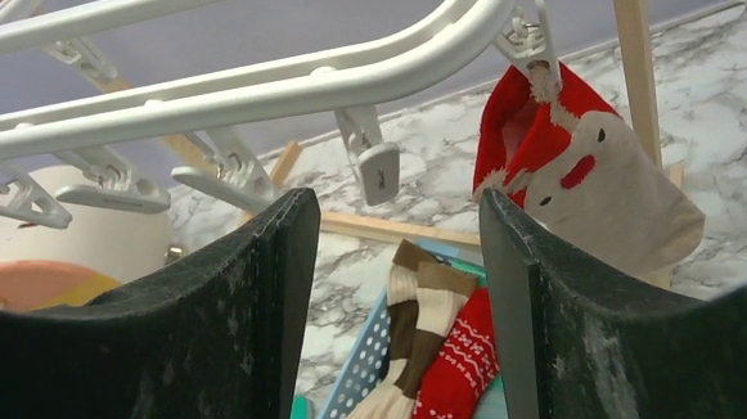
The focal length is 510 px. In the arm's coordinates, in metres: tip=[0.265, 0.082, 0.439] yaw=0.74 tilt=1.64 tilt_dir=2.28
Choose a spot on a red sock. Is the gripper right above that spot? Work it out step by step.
Red sock: at (464, 369)
Spot straight below the gripper: below the picture
Gap right in the picture ≈ -0.103 m
Gap up in the picture ≈ 0.082 m
Picture right, in the arm's axes = (cos(yaw), sin(yaw)) = (cos(0.74), sin(0.74)) = (0.738, 0.674)
Picture up, in the arm's axes = (-sin(yaw), cos(yaw)) = (-0.674, 0.738)
Move = gap right · picture right + gap up · picture up = -0.103 · (0.738, 0.674) + 0.082 · (-0.674, 0.738) = (-0.131, -0.009) m
Target = tip + move = (0.265, 0.082) + (-0.131, -0.009) = (0.134, 0.073) m
Length of the move = √((-0.131)² + (-0.009)²) = 0.131 m
Lined up (within 0.02 m)? 0.131 ≥ 0.02, so no
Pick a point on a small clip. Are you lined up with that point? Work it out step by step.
Small clip: at (46, 210)
Spot straight below the gripper: below the picture
Gap right in the picture ≈ -0.231 m
Gap up in the picture ≈ 0.079 m
Picture right, in the arm's axes = (cos(yaw), sin(yaw)) = (cos(0.74), sin(0.74)) = (0.738, 0.674)
Picture up, in the arm's axes = (-sin(yaw), cos(yaw)) = (-0.674, 0.738)
Move = gap right · picture right + gap up · picture up = -0.231 · (0.738, 0.674) + 0.079 · (-0.674, 0.738) = (-0.224, -0.097) m
Target = tip + move = (0.265, 0.082) + (-0.224, -0.097) = (0.041, -0.015) m
Length of the move = √((-0.224)² + (-0.097)²) = 0.244 m
Lined up (within 0.02 m)? 0.244 ≥ 0.02, so no
